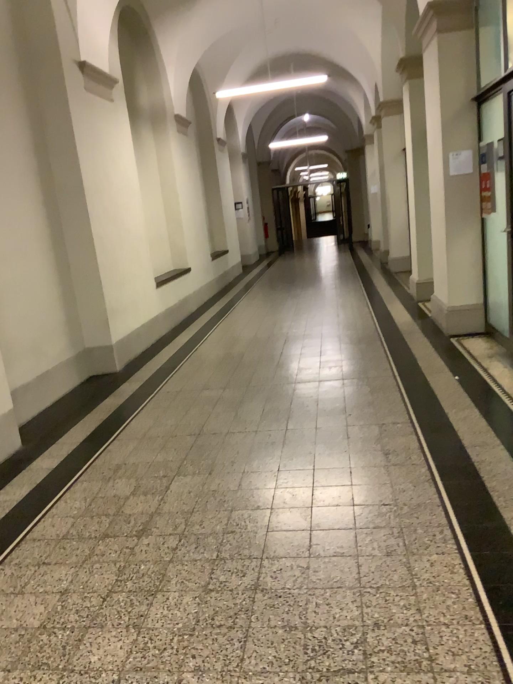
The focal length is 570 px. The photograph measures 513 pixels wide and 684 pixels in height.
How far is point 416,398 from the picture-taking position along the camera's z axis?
13.4 feet

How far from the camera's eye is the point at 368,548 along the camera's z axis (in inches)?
93.9

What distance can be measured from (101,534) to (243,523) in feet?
2.25

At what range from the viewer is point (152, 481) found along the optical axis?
10.6 feet

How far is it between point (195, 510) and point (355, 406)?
63.4 inches

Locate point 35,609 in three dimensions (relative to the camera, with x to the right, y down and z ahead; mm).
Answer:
(-874, 1088, 2252)

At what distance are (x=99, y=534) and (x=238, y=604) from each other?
0.91 metres

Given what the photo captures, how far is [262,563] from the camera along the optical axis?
2.37m

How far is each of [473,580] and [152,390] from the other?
3.32 meters

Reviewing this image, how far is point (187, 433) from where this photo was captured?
390 centimetres

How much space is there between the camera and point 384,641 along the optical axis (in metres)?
1.88

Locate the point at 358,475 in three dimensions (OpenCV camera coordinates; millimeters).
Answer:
(548, 752, 3031)

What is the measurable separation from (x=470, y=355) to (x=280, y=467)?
2.38 meters

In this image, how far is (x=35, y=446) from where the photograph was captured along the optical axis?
395cm

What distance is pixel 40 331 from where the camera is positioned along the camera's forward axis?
194 inches

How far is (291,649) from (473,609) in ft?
2.11

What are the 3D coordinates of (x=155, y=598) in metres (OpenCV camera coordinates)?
(-0.39, 1.03, 2.22)

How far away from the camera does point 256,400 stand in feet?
14.4
